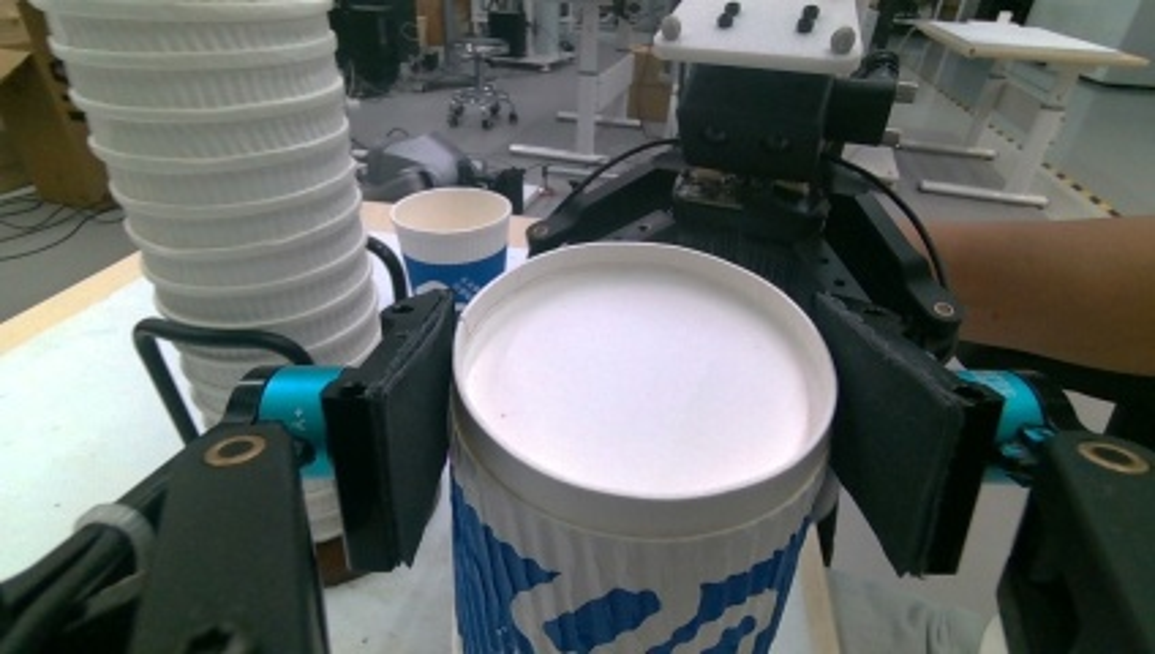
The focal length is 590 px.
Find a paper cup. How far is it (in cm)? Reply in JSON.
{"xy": [644, 369], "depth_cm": 9.3}
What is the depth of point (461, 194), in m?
0.417
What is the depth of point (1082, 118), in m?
3.591
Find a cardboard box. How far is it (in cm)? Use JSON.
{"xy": [42, 115], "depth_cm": 195.5}
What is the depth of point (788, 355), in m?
0.096
